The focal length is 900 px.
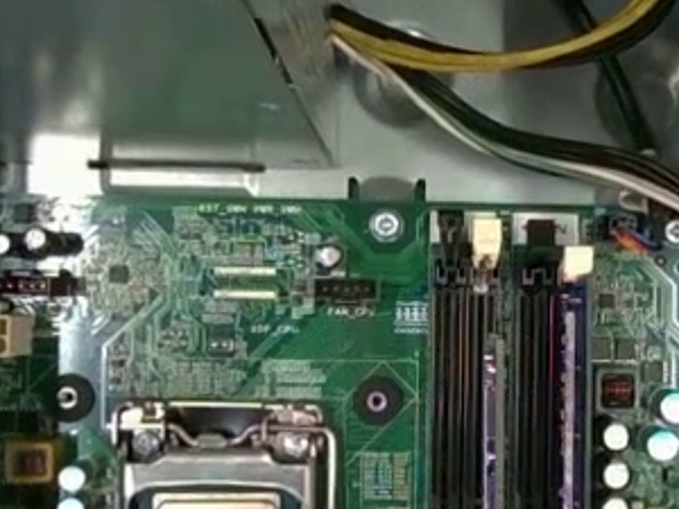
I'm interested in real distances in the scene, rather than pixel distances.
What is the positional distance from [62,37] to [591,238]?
0.466 feet

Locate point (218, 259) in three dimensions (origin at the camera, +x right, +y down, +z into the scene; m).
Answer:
(-0.029, 0.001, 0.225)

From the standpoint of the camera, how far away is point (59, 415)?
0.739ft

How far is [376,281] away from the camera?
0.220 meters

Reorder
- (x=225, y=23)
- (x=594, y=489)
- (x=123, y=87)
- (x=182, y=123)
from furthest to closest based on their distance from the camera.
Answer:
(x=594, y=489), (x=182, y=123), (x=123, y=87), (x=225, y=23)

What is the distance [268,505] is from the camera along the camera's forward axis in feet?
0.705

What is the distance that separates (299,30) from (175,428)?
0.359ft

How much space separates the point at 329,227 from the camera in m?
0.224

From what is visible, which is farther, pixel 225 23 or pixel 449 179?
pixel 449 179

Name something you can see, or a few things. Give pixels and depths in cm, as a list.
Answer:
- ram (576, 430): 20.0 cm

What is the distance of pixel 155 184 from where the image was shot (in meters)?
0.230

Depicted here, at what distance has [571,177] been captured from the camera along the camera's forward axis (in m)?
0.226

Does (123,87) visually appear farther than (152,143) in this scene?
No

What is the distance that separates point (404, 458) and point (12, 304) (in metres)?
0.102

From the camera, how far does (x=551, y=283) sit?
20.8cm

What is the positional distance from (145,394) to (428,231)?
8.0cm

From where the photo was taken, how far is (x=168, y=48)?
124 mm

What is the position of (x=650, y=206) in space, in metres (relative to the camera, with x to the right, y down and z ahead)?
(0.077, -0.012, 0.215)
